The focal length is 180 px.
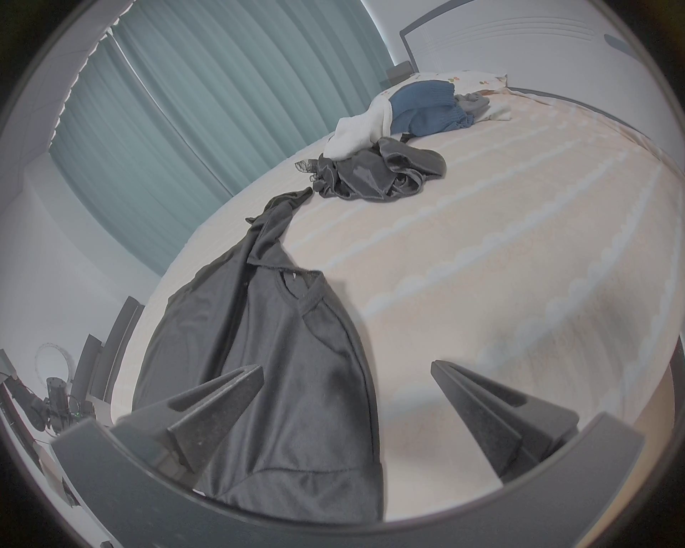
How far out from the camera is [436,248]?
0.502 feet

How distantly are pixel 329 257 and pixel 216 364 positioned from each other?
0.194 m

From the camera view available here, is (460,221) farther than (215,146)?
No

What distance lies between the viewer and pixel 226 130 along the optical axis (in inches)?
41.28

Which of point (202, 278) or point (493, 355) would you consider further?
point (202, 278)

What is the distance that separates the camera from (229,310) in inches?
9.20

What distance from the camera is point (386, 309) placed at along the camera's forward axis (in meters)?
0.141

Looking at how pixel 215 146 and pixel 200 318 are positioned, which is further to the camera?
pixel 215 146

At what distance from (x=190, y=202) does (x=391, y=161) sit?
1.949m

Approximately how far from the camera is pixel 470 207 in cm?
16.2

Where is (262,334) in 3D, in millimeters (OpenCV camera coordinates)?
(-86, 65, 183)

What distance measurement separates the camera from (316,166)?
0.318m

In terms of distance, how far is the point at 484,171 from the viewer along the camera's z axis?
0.600 feet

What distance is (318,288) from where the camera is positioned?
0.543 feet

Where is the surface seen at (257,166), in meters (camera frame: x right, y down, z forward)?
(-0.698, -0.884, 1.315)

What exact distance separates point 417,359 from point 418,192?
0.196 m

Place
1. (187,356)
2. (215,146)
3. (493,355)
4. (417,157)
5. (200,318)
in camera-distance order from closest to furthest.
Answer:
(493,355) < (417,157) < (187,356) < (200,318) < (215,146)

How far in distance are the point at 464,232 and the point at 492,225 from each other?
2.9 centimetres

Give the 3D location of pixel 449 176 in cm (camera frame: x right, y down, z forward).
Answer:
(14.3, -13.0, 20.7)

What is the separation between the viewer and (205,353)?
0.203 metres

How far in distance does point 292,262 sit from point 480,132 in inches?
16.68

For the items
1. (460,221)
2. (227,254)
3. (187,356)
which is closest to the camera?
(460,221)

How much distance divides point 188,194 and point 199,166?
312 millimetres
